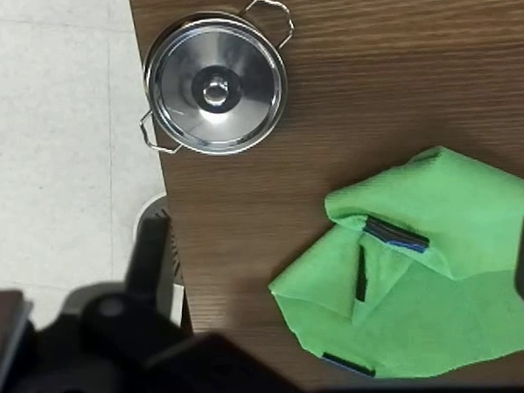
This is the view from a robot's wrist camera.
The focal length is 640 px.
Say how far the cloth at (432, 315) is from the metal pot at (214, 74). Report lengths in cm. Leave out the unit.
27.7
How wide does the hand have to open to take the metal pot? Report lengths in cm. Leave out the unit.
10.7
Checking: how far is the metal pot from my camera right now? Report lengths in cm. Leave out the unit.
46.7
